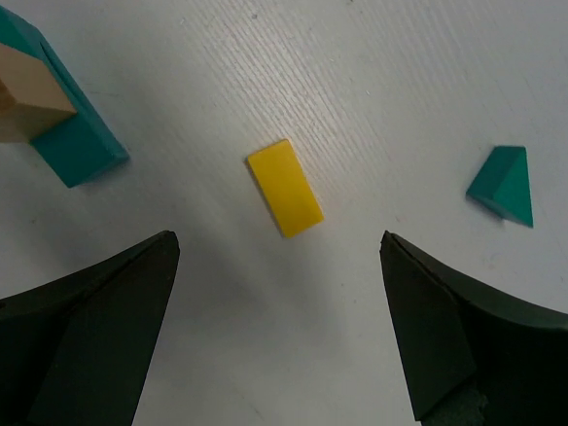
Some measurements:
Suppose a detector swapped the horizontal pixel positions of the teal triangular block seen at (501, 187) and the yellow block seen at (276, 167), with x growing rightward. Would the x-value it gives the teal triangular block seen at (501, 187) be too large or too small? too small
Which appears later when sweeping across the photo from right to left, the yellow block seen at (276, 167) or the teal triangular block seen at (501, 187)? the yellow block
